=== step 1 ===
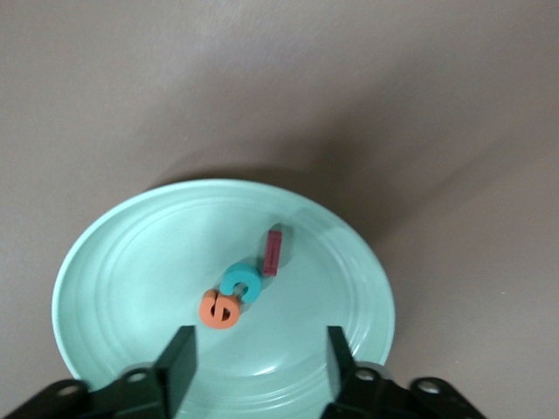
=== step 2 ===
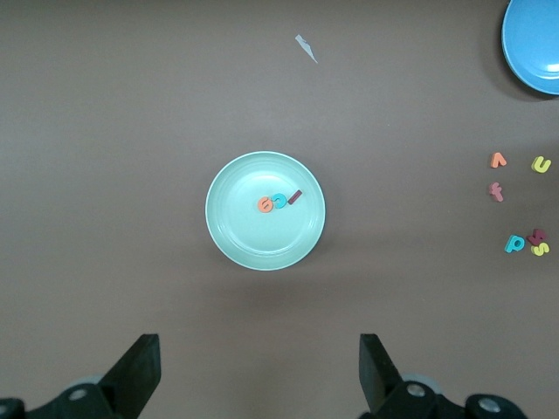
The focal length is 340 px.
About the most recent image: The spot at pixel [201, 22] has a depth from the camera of 55 cm.
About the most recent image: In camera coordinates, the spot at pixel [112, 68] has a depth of 56 cm.
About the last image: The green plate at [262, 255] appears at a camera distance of 58 cm.
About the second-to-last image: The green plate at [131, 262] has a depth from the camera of 20 cm.
